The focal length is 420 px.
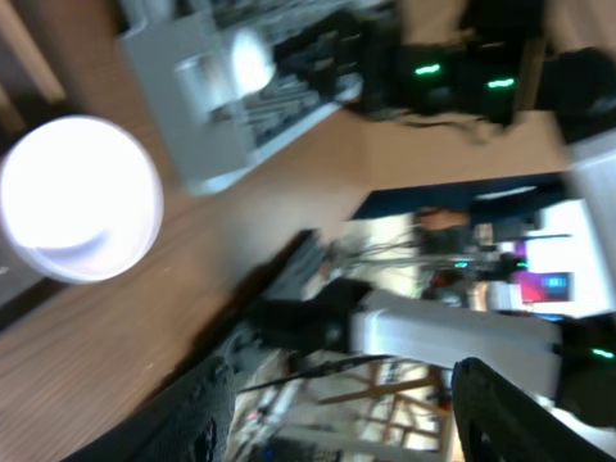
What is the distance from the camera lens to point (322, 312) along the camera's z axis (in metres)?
0.46

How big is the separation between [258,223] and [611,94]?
419 mm

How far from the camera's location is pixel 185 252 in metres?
0.46

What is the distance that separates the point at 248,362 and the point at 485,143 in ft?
2.18

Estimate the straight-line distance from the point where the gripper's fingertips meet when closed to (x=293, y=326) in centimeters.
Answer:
39.8

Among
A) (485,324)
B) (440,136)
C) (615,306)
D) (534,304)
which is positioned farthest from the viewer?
(534,304)

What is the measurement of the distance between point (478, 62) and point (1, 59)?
35.1 centimetres

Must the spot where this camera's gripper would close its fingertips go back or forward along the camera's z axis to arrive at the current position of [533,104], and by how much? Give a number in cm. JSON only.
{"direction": "forward", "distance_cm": 20.5}

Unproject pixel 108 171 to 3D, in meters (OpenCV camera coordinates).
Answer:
(-0.166, -0.050, 0.362)

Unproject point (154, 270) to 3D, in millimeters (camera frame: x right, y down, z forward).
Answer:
(-150, 39, 422)

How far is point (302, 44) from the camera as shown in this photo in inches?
13.40

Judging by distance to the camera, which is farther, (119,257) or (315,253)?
(315,253)

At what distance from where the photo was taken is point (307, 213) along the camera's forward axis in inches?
27.12

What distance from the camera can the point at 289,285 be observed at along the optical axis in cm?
58.6

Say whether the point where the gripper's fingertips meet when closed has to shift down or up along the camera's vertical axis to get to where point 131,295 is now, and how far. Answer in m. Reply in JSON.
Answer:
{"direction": "down", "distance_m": 0.026}

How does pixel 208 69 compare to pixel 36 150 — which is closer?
pixel 36 150

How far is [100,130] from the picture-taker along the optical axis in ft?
1.09

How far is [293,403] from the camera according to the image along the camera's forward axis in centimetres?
239.9

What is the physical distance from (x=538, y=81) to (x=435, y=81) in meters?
0.08

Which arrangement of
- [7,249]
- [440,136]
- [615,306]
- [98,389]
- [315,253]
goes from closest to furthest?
[7,249] → [615,306] → [98,389] → [315,253] → [440,136]

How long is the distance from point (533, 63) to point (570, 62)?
0.98 inches

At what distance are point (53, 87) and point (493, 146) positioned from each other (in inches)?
30.75

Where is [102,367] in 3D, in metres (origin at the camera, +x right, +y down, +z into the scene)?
(-0.176, 0.117, 0.370)

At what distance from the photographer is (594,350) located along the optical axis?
343 mm

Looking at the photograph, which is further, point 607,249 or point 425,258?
point 425,258

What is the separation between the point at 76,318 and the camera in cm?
35.3

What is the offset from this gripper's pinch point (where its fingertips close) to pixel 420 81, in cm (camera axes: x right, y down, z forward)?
(8.4, -15.5, 23.5)
